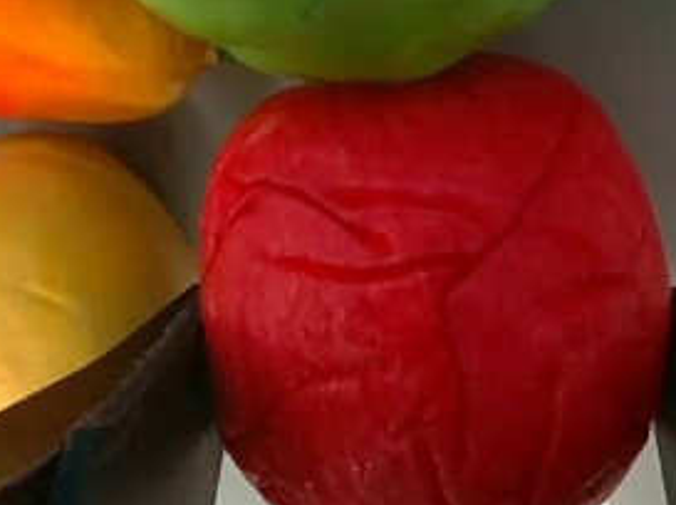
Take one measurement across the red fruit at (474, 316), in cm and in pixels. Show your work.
True size ~ 5.6 cm
Endpoints: (213, 362), (667, 283)
Size in pixels = sqrt((667 - 213)**2 + (362 - 283)**2) = 461 px
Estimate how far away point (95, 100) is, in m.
0.144
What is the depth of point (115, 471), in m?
0.092
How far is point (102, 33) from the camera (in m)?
0.137
